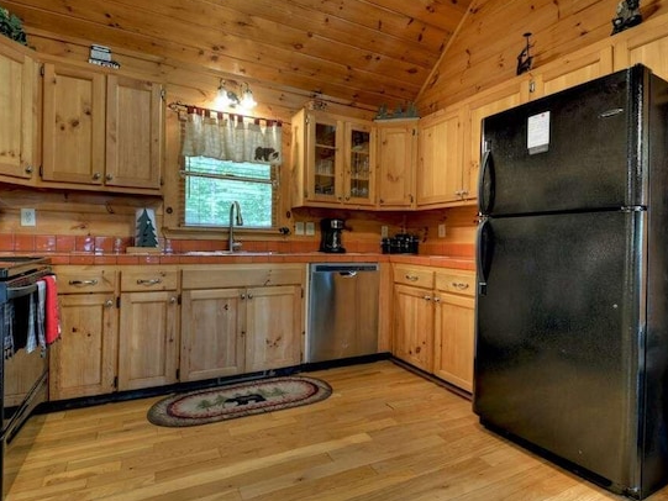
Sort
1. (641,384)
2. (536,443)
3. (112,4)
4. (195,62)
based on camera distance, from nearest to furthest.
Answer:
1. (641,384)
2. (536,443)
3. (112,4)
4. (195,62)

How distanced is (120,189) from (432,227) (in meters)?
2.86

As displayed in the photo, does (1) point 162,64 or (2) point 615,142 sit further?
(1) point 162,64

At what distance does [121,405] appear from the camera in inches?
88.1

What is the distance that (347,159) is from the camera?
11.4 ft

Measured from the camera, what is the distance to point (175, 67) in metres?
2.92

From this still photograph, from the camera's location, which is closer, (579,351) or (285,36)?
(579,351)

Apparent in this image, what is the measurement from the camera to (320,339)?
2967 mm

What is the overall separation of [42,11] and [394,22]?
2.74m

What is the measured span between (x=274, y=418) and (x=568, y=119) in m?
2.18

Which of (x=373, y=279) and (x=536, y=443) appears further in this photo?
(x=373, y=279)

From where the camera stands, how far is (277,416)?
217 cm

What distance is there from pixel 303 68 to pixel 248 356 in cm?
262

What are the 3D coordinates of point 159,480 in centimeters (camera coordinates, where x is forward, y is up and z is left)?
(154, -101, 77)

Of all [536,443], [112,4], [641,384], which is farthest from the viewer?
[112,4]

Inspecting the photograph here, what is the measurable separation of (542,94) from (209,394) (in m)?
3.03

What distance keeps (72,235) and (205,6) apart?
202 centimetres

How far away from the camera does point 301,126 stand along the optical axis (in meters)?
3.29

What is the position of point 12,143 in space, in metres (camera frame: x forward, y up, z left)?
(2.13, 0.67, 2.02)

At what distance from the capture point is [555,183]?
1747mm

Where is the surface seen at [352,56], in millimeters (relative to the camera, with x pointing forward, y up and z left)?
(3390, 1835, -166)

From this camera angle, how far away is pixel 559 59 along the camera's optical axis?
237 cm

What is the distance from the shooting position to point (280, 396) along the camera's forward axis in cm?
244
